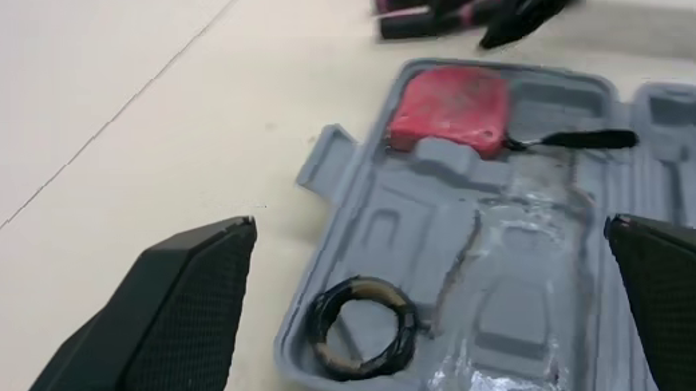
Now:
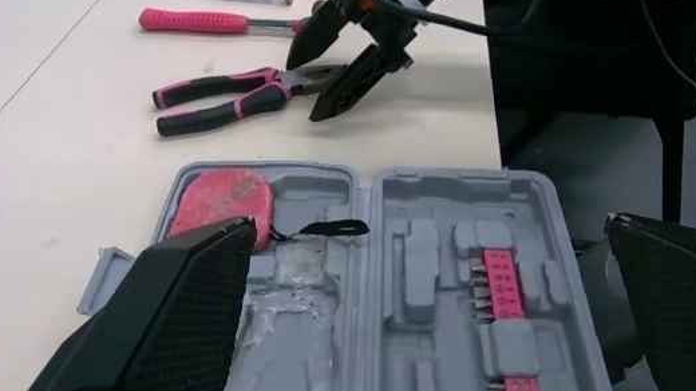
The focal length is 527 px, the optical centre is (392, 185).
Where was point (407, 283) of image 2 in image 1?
[687, 215]
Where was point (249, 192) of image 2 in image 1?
[483, 92]
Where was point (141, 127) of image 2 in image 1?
[359, 28]
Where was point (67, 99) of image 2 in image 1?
[290, 0]
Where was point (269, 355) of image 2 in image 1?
[500, 271]
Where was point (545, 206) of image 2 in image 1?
out of view
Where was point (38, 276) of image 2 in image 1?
[252, 156]
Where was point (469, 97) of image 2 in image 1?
out of view
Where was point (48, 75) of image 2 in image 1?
out of view
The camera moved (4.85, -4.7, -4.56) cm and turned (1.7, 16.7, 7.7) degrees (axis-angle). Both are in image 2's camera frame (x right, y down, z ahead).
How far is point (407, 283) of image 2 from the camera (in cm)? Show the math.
In image 1: (687, 215)
Lens distortion: small
Without the rotation = (687, 215) rotated by (-1.7, -16.7, -7.7) degrees = (512, 201)
Shift in x = 512 − 407 = 105 px
Pixels from centre = 512 − 392 = 120 px
Depth = (focal length × move right − pixels from centre × move ahead) / shift = (527 × 4.85 − 120 × (-4.56)) / 105 = (2555.95 − (-547.2)) / 105 = 3103.15 / 105 = 29.6 cm
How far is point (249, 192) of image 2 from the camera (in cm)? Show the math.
In image 1: (483, 92)
Lens distortion: small
Without the rotation = (483, 92) rotated by (-1.7, -16.7, -7.7) degrees = (316, 108)
Shift in y = 108 − 192 = -84 px
Pixels from centre = 108 − 185 = -77 px
Depth = (focal length × move down − pixels from centre × move ahead) / shift = (527 × (-4.7) − (-77) × (-4.56)) / (-84) = (-2476.9 − 351.12) / (-84) = -2828.02 / (-84) = 33.7 cm
